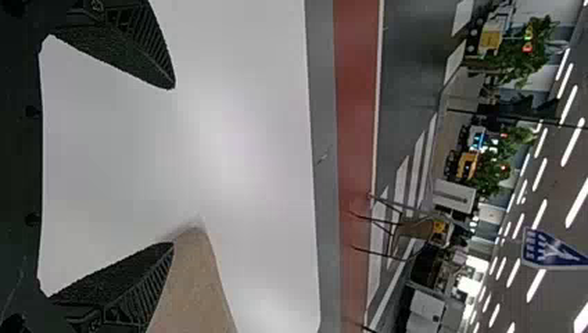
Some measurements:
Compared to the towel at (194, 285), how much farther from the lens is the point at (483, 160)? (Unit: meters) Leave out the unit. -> 9.54
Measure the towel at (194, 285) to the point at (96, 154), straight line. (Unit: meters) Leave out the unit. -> 0.19
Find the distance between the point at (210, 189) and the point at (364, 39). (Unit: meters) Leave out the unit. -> 2.55
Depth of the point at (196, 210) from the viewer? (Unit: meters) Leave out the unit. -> 0.36
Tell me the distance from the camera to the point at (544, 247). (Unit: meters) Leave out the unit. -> 2.65
